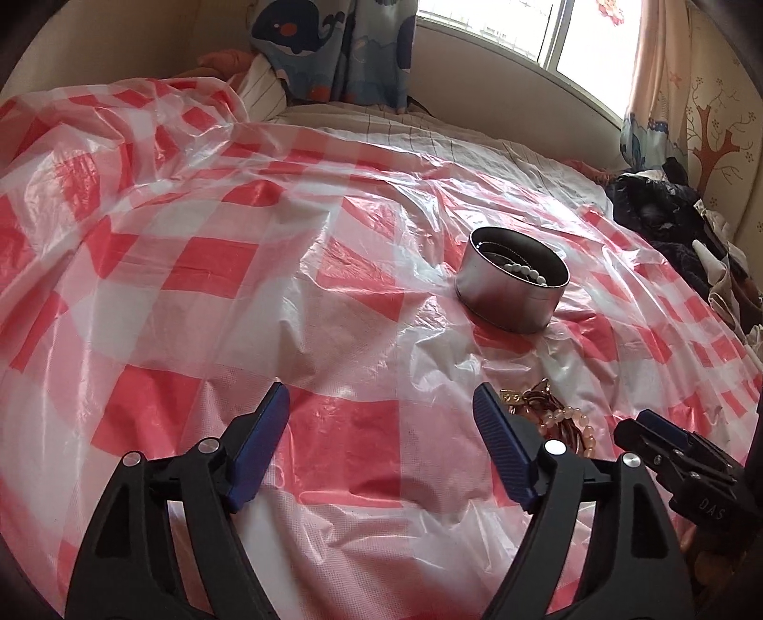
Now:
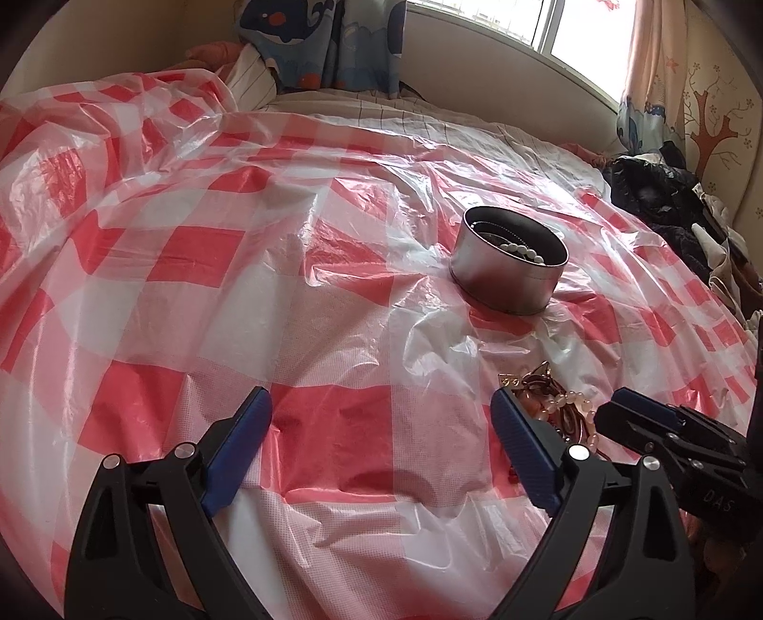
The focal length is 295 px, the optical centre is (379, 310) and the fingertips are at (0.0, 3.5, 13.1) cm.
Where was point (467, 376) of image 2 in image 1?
[470, 392]
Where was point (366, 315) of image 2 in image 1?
[375, 331]
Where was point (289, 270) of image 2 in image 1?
[303, 285]
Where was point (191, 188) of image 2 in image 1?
[204, 198]
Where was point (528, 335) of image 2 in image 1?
[529, 354]
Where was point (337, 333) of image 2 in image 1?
[349, 347]
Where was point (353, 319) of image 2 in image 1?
[363, 334]
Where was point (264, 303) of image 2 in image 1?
[279, 314]
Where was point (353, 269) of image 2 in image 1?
[363, 286]
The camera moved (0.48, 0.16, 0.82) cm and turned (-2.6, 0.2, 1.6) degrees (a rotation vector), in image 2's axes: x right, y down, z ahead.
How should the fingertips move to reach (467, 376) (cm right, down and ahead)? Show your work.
Same point in image 1: (470, 392)
Lens distortion: small
Without the rotation = (470, 392) rotated by (2.6, -0.2, -1.6) degrees = (470, 375)
Parallax in x = 470 − 467 = 3 px, too small to triangulate
Depth ≈ 14.8 cm
Right of the camera ≈ 4.7 cm
Down from the camera ≈ 3.5 cm
Offset = (right, down, depth) − fingertips = (4.7, 3.5, 14.8) − (0.0, 3.5, 13.1) = (4.7, 0.0, 1.7) cm
Would the fingertips close on that exact spot? no
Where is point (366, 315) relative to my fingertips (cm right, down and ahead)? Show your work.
Same point in image 1: (375, 331)
Lens distortion: small
Without the rotation = (375, 331) rotated by (2.6, -0.2, -1.6) degrees = (374, 318)
Parallax in x = 374 − 366 = 8 px, too small to triangulate
Depth ≈ 14.9 cm
Right of the camera = (x − centre x) × depth ÷ focal length = (366 − 379) × 14.9 ÷ 295 = -0.7 cm
Down from the camera = (y − centre y) × depth ÷ focal length = (315 − 310) × 14.9 ÷ 295 = 0.3 cm
Offset = (right, down, depth) − fingertips = (-0.7, 0.3, 14.9) − (0.0, 3.5, 13.1) = (-0.7, -3.2, 1.8) cm
Would the fingertips close on that exact spot? no
